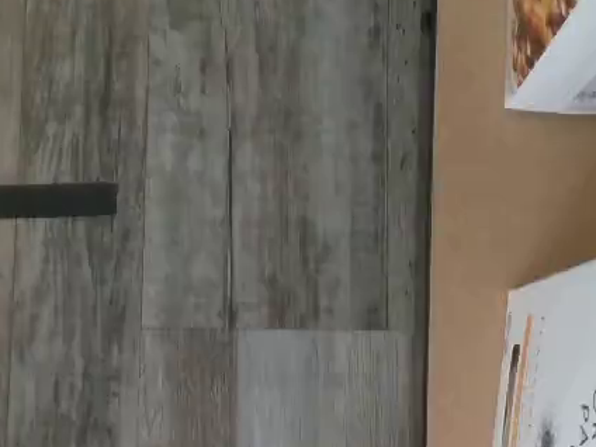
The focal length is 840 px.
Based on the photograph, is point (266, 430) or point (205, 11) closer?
point (266, 430)

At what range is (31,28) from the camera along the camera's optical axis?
49.5cm

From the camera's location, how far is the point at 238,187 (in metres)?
0.472

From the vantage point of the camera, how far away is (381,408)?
0.448 meters

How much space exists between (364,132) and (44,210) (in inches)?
7.21

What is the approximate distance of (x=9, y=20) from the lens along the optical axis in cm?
49.7

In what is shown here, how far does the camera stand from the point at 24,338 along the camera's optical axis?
0.468 metres

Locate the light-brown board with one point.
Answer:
[478, 204]

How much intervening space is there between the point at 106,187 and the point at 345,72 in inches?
5.82

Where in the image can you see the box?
(591,443)

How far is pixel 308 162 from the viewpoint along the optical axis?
0.471 m

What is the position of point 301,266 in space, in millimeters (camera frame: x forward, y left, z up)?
(463, -2, -23)

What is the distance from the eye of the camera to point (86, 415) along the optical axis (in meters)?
0.459

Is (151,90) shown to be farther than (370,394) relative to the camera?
Yes

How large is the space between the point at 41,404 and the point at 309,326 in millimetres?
152

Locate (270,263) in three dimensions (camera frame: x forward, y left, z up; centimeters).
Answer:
(46.4, 1.5, -2.2)

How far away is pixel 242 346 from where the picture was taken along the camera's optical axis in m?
0.458

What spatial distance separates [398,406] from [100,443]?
16.2 cm

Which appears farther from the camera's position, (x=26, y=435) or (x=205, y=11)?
(x=205, y=11)
